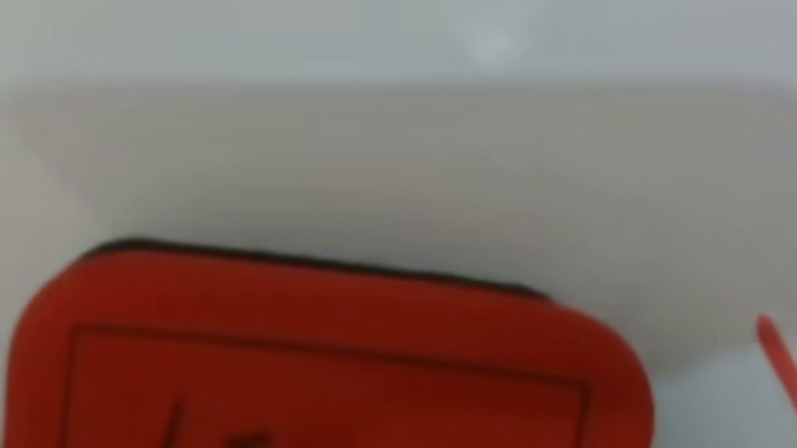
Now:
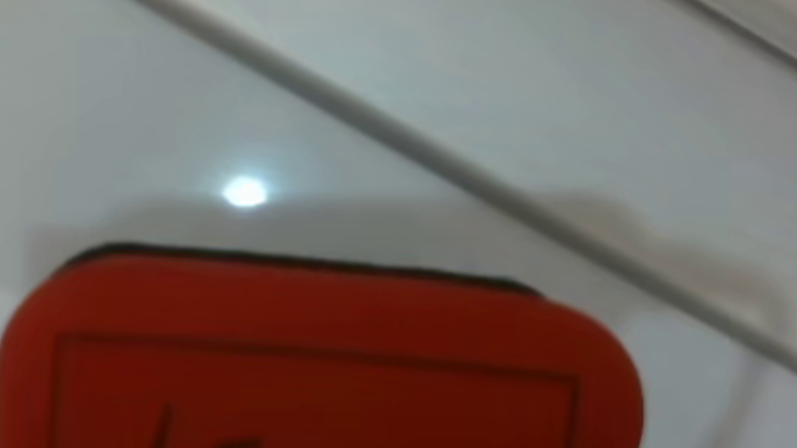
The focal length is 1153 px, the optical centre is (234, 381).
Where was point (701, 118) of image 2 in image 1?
out of view
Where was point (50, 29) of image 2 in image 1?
out of view
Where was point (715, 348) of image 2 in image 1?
out of view
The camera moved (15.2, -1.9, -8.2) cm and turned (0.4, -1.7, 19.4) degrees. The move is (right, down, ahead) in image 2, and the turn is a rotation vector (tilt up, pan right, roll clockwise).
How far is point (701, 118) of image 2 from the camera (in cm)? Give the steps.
Match in image 1: out of view, so can't triangulate
Depth by eye ≈ 20.5 cm
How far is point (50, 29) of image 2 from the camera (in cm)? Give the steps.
Match in image 1: out of view, so can't triangulate
Depth by eye ≈ 20.0 cm
